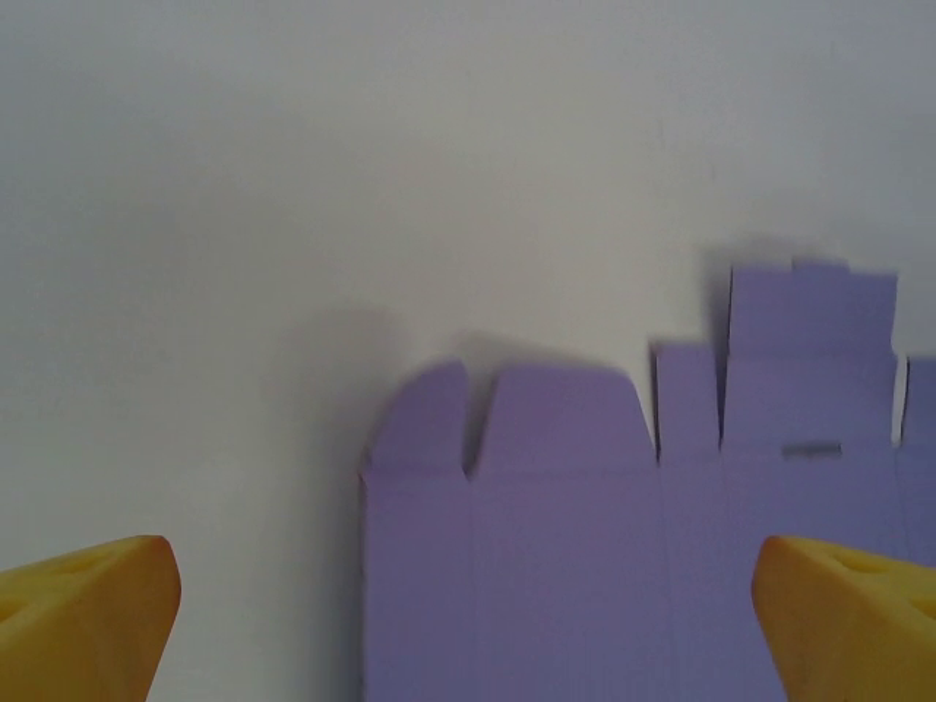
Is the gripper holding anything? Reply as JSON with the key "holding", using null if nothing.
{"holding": null}

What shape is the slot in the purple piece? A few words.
A thin, narrow rectangle

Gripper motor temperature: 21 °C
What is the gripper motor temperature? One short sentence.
The gripper motor temperature is 21 °C.

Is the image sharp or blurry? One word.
Blurry

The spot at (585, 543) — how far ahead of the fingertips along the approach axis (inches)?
~3.6in.

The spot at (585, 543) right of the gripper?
Yes.

